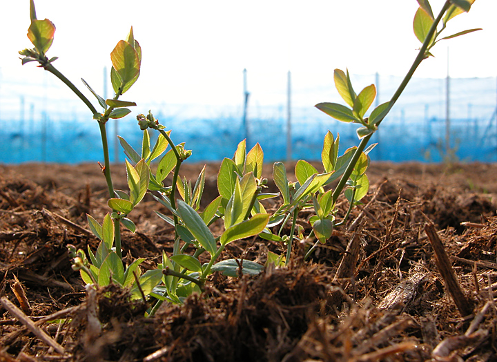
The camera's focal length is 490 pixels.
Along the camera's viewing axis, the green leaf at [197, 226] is 30.5 cm out.
